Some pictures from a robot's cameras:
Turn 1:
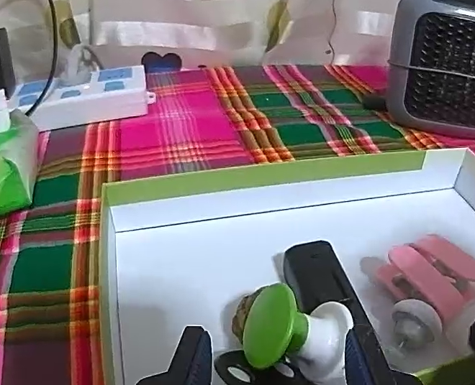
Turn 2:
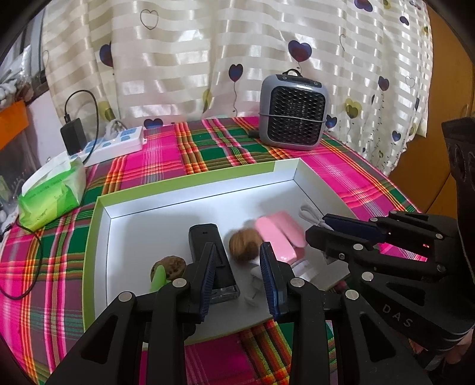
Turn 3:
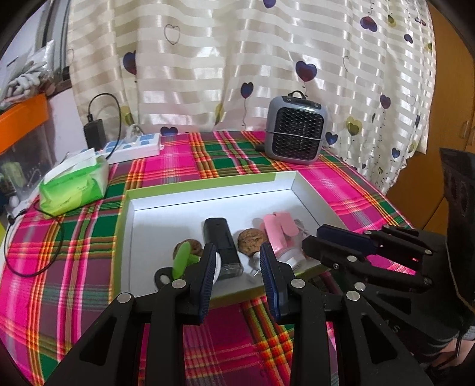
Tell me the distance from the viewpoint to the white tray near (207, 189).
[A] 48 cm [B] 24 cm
B
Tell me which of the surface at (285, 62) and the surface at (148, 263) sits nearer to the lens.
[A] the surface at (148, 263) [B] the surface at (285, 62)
A
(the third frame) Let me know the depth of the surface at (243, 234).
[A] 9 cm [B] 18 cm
B
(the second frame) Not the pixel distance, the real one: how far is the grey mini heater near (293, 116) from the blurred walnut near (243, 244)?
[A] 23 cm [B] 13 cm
A
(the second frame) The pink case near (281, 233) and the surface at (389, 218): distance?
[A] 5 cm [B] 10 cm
B
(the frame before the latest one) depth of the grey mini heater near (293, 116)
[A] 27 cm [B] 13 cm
A
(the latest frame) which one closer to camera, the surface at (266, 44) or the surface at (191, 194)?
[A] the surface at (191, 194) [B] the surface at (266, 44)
A
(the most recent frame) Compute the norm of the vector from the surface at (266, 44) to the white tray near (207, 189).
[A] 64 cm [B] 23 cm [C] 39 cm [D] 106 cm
C
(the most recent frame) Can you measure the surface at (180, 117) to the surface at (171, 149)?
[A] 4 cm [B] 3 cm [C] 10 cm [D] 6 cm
C
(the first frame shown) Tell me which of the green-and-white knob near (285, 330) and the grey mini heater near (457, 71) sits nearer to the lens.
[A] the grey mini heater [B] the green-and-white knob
B
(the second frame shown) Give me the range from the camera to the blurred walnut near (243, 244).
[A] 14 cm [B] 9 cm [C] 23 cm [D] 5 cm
A
